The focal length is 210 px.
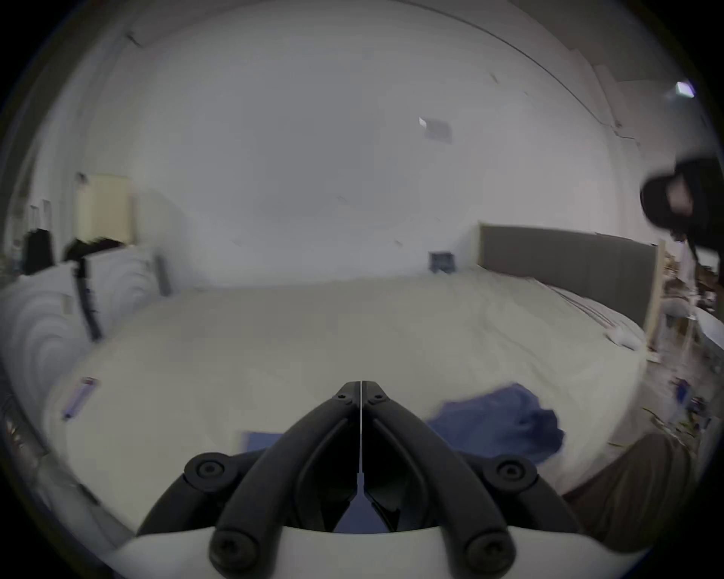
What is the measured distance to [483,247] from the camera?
4.282ft

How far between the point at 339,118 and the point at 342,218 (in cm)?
65.1

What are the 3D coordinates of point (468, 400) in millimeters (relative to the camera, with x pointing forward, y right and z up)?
(323, 192, -198)

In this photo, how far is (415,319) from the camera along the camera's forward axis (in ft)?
2.144

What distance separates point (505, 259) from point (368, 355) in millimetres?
1095

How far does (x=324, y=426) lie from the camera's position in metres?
0.070

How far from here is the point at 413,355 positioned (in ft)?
1.557

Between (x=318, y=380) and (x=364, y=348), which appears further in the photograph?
(x=364, y=348)

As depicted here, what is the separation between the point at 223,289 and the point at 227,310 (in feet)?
1.278

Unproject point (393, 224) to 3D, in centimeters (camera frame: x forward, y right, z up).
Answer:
(126.6, 18.8, 40.4)

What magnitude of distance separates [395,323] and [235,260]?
107.0 cm

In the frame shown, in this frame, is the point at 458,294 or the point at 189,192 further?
the point at 189,192

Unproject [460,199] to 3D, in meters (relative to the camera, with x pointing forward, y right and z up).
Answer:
(1.288, 0.676, 0.624)

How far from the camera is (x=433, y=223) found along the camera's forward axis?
4.279ft

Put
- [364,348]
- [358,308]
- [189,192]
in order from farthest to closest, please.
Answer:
[189,192]
[358,308]
[364,348]

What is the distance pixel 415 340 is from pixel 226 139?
151.1 cm

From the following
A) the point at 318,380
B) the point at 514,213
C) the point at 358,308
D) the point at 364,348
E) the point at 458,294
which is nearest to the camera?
the point at 318,380

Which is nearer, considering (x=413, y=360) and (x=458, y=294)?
(x=413, y=360)

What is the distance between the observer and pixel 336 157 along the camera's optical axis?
3.613 feet

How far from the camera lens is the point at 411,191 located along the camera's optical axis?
1.227 metres

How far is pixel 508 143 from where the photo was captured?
121.2 centimetres

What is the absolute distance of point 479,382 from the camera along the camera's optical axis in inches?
14.41

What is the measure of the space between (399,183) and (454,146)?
21.05 inches
